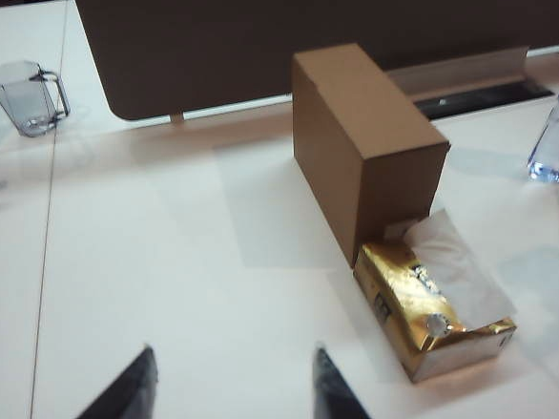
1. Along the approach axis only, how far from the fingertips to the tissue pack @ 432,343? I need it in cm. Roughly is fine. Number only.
21
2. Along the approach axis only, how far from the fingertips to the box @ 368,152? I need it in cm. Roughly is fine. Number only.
32
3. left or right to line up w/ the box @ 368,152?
right
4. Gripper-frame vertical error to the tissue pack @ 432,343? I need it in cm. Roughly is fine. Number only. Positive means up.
-23
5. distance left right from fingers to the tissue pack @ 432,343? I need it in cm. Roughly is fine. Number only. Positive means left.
-15
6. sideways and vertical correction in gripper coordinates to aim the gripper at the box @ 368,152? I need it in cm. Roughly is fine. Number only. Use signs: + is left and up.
(-9, -9)
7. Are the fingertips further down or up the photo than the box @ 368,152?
down
